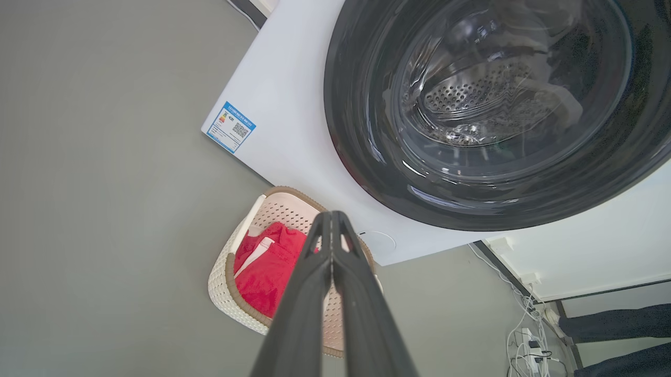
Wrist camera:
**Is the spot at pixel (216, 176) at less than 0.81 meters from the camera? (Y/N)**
Y

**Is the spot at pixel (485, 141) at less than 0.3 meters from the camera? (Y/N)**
N

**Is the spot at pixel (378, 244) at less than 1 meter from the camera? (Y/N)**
Y

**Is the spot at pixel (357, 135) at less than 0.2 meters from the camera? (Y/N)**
N

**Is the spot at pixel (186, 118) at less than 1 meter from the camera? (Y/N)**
Y

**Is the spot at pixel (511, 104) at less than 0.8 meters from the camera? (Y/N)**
Y

